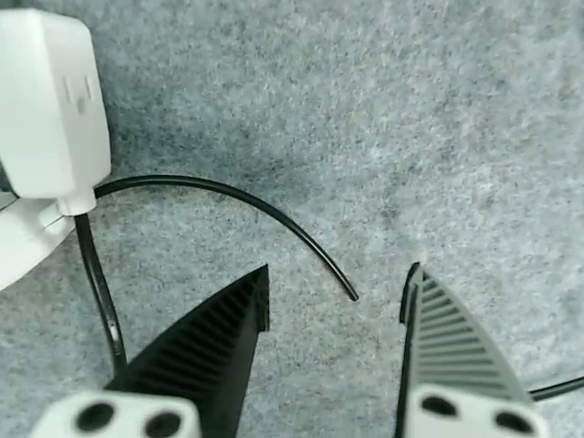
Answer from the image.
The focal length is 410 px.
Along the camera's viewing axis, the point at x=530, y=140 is 0.141 m out.
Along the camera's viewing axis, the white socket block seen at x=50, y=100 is 0.106 m out.
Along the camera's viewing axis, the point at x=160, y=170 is 0.144 m out.
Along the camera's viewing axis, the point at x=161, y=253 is 0.159 m out.
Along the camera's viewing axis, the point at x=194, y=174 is 0.145 m out.
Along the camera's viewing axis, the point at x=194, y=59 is 0.129 m out.
